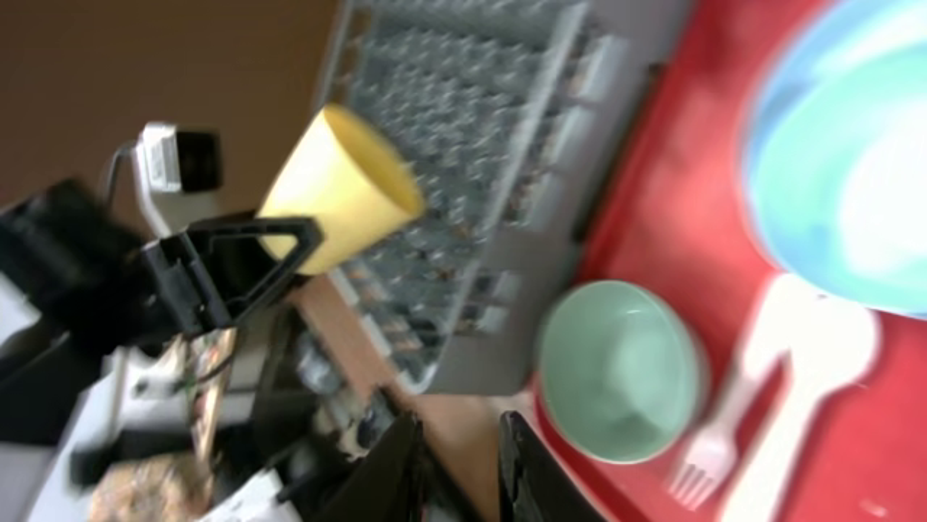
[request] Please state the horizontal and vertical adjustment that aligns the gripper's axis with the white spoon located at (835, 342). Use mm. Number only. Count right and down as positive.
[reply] (197, 70)
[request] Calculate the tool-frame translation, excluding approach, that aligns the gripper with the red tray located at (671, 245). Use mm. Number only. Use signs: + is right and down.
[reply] (150, 59)
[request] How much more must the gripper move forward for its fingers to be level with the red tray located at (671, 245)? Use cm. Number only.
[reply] 23.9
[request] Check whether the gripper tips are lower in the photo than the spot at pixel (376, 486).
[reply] no
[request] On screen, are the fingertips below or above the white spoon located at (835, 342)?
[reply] below
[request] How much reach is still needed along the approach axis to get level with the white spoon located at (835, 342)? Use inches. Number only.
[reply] 5.3
